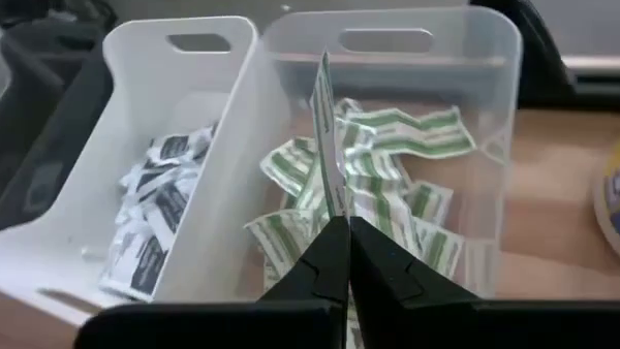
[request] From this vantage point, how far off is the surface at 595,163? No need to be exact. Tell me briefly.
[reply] The surface at 595,163 appears at a camera distance of 19cm.
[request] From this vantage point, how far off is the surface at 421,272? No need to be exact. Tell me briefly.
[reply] The surface at 421,272 appears at a camera distance of 7cm.
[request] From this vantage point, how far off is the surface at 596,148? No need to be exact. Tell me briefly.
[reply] The surface at 596,148 appears at a camera distance of 19cm.
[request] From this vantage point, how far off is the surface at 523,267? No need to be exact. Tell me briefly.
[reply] The surface at 523,267 appears at a camera distance of 18cm.
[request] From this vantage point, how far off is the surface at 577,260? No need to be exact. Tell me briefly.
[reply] The surface at 577,260 appears at a camera distance of 17cm.
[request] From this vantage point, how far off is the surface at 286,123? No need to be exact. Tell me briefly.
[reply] The surface at 286,123 appears at a camera distance of 24cm.
